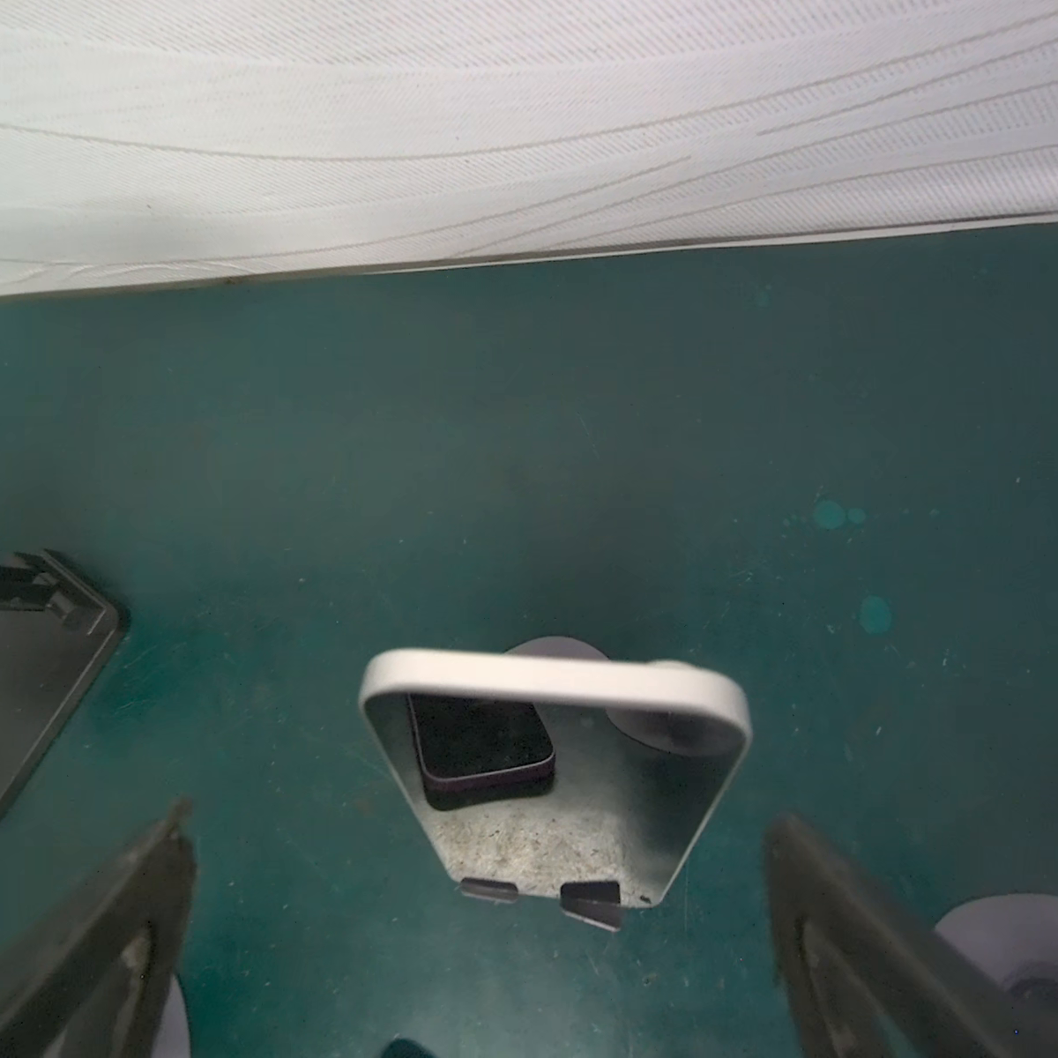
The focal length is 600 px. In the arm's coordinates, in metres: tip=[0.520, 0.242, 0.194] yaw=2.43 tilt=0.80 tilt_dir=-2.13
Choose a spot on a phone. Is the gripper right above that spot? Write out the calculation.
Phone: at (609, 808)
Going straight down, the gripper lands at: (500, 809)
Offset right in the image ≈ 0.025 m
Offset up in the image ≈ 0.000 m
Image right, in the arm's axes = (cos(yaw), sin(yaw)) = (cos(2.43), sin(2.43)) = (-0.757, 0.653)
Image up, in the arm's axes = (-sin(yaw), cos(yaw)) = (-0.653, -0.757)
Move = offset right × image right + offset up × image up = 0.025 × (-0.757, 0.653) + 0.000 × (-0.653, -0.757) = (-0.019, 0.016) m
New position = tip + move = (0.520, 0.242) + (-0.019, 0.016) = (0.501, 0.258) m
Length of the move = √((-0.019)² + 0.016²) = 0.025 m
Lined up (within 0.02 m)? 0.025 ≥ 0.02, so no
